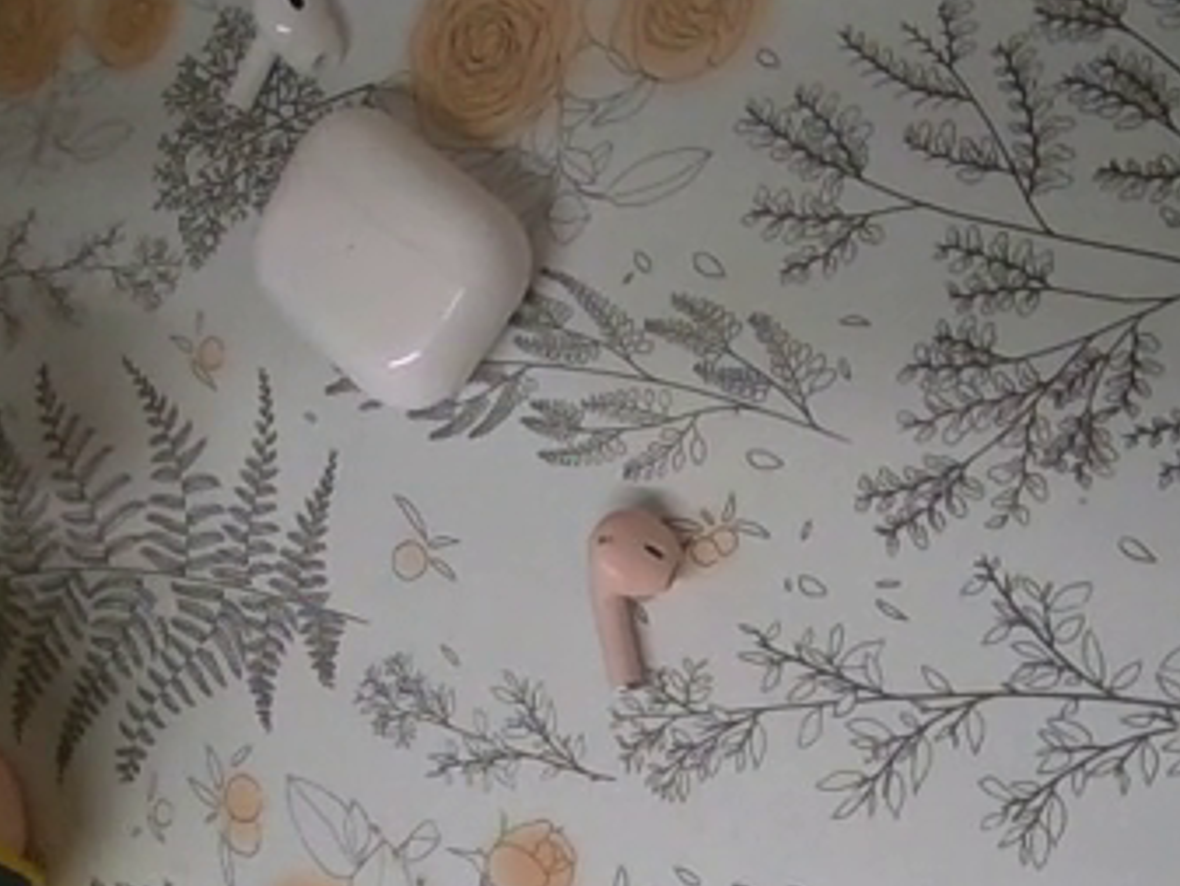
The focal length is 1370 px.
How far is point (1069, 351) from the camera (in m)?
0.211
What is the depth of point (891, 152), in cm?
22.7
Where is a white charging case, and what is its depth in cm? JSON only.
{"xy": [393, 257], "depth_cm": 25.7}
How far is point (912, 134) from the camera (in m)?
0.225
